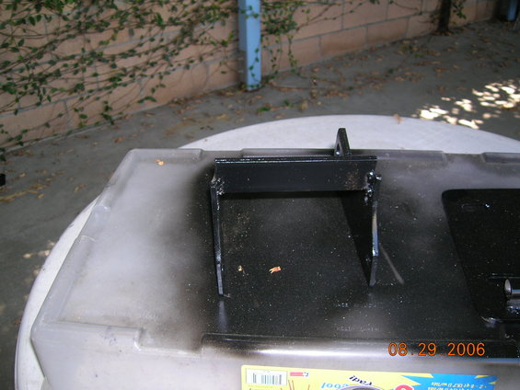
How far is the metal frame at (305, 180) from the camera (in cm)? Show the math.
Edge pixels: (210, 209), (377, 209)
Real span ≈ 16.7 cm
Span in pixels = 377 − 210 = 167 px
Focal length ≈ 510 px
Distance = focal length × real span / span in pixels = 510 × 16.7 / 167 = 51.0 cm
